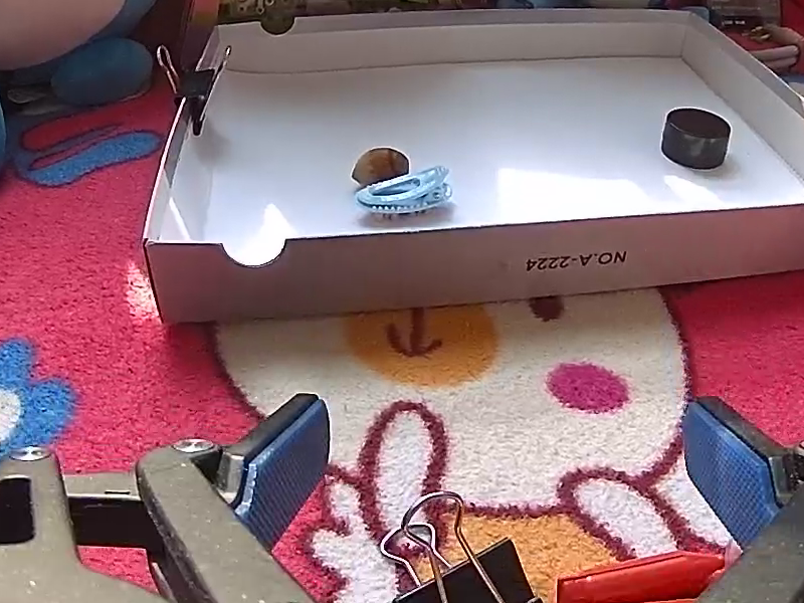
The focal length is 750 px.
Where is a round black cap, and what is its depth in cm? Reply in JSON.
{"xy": [691, 138], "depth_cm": 35.3}
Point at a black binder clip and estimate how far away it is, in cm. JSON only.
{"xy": [490, 583], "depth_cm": 16.3}
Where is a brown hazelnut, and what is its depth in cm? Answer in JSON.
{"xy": [378, 166], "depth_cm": 30.7}
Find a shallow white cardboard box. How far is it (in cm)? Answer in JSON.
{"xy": [541, 116], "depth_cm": 39.2}
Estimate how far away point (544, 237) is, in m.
0.25
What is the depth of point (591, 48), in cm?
45.8
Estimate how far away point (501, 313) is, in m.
0.26
